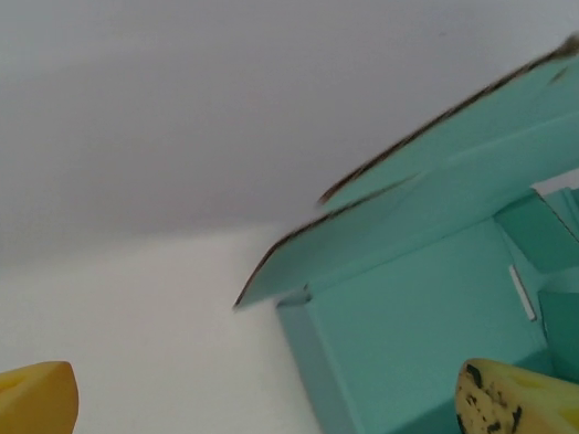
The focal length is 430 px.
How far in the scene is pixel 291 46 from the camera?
0.813ft

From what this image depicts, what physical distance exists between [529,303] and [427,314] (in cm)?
7.3

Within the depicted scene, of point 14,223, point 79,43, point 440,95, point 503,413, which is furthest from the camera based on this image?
point 440,95

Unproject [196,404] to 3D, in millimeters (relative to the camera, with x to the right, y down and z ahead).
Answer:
(-43, 86, 194)

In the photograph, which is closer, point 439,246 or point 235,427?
point 235,427

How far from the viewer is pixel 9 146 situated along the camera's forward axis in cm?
18.8

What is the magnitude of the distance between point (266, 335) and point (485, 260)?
14.2 centimetres

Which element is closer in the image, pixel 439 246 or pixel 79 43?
pixel 79 43

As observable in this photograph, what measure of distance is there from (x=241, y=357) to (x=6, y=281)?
0.362ft

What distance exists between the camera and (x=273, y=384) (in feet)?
0.682

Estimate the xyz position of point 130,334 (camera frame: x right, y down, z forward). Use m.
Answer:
(-0.072, 0.053, 0.190)

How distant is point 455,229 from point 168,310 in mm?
165

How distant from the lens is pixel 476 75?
0.291m

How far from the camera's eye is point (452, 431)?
0.235m

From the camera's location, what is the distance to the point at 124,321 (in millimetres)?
190

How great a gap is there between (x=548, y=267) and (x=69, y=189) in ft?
0.891

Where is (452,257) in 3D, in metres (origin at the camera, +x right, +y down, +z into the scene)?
(0.094, 0.024, 0.256)

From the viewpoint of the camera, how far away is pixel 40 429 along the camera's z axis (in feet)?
0.255

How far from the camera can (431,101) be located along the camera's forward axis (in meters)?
0.274

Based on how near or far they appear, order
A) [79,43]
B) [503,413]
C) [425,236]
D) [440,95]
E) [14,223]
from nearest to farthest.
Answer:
[503,413]
[14,223]
[79,43]
[425,236]
[440,95]

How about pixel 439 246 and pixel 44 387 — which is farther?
pixel 439 246

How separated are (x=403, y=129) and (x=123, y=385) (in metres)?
0.205

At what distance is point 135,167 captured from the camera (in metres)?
0.205
